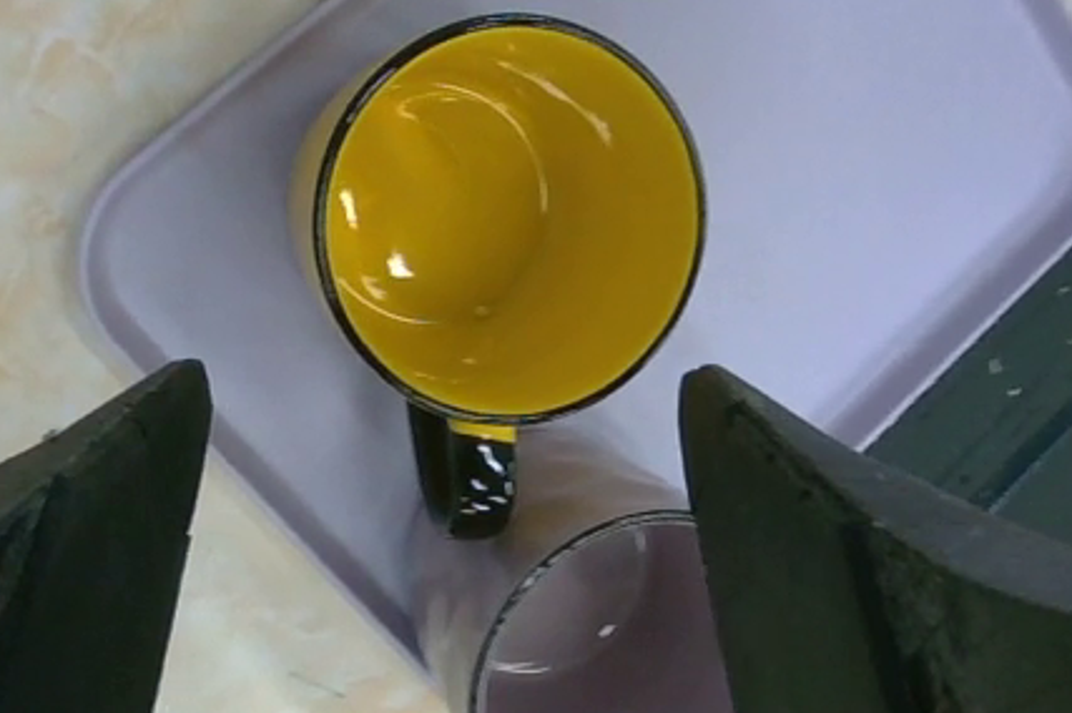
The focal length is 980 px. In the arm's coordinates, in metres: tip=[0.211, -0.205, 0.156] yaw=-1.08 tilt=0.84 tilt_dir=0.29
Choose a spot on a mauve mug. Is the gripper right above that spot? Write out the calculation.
Mauve mug: at (563, 628)
Spot straight below the gripper: (356, 311)
Offset right in the image ~ 0.063 m
Offset up in the image ~ -0.101 m
Image right, in the arm's axes = (cos(yaw), sin(yaw)) = (cos(-1.08), sin(-1.08)) = (0.471, -0.882)
Image up, in the arm's axes = (-sin(yaw), cos(yaw)) = (0.882, 0.471)
Move = offset right * image right + offset up * image up = 0.063 * (0.471, -0.882) + (-0.101) * (0.882, 0.471) = (-0.059, -0.103) m
Goal = tip + move = (0.211, -0.205) + (-0.059, -0.103) = (0.152, -0.308) m
Distance to move = sqrt((-0.059)**2 + (-0.103)**2) = 0.119 m
Lined up (within 0.02 m)? 0.119 >= 0.02, so no
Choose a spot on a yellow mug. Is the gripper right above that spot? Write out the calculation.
Yellow mug: at (495, 207)
Spot straight below the gripper: (356, 311)
Offset right in the image ~ 0.042 m
Offset up in the image ~ 0.028 m
Image right, in the arm's axes = (cos(yaw), sin(yaw)) = (cos(-1.08), sin(-1.08)) = (0.471, -0.882)
Image up, in the arm's axes = (-sin(yaw), cos(yaw)) = (0.882, 0.471)
Move = offset right * image right + offset up * image up = 0.042 * (0.471, -0.882) + 0.028 * (0.882, 0.471) = (0.044, -0.024) m
Goal = tip + move = (0.211, -0.205) + (0.044, -0.024) = (0.255, -0.229) m
Distance to move = sqrt(0.044**2 + (-0.024)**2) = 0.050 m
Lined up (within 0.02 m)? 0.050 >= 0.02, so no
